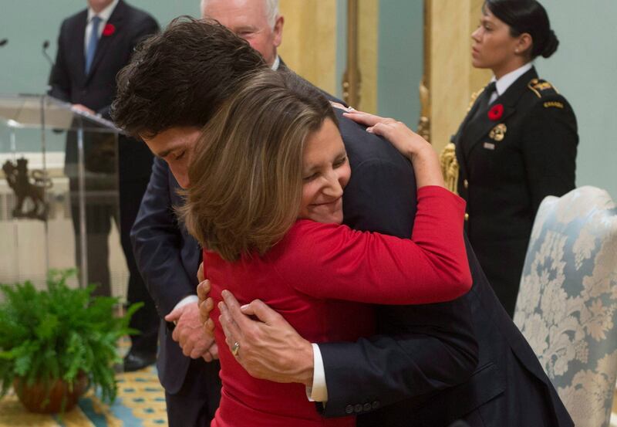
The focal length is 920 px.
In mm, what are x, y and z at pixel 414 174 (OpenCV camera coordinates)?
(162, -60, 1410)

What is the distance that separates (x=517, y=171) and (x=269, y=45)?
1.51m

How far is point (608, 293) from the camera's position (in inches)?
74.7

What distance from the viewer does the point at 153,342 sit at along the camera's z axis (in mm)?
5102

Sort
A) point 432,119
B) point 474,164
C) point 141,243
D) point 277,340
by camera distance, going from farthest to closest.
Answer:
point 432,119, point 474,164, point 141,243, point 277,340

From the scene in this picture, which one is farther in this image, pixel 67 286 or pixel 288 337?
pixel 67 286

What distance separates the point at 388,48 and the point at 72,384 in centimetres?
355

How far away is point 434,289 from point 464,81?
455 cm

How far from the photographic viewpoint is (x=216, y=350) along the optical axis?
77.9 inches

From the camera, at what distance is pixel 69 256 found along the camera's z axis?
4789 millimetres

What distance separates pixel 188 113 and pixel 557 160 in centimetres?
228

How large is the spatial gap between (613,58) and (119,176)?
255 centimetres

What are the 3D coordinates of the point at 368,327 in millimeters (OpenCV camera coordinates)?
(94, 179, 1456)

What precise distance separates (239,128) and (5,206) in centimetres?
381

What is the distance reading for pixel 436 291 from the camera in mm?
1303

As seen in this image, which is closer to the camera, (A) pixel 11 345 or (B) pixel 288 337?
(B) pixel 288 337

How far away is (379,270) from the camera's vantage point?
4.25 ft

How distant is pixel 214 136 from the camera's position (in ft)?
4.38

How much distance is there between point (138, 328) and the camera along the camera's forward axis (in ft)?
16.6

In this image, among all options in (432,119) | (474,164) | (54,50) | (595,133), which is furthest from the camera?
(54,50)

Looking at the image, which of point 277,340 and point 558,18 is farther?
point 558,18

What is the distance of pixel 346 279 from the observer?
4.26ft

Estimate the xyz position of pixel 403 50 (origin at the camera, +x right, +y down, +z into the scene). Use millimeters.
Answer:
(655, -1118, 6355)
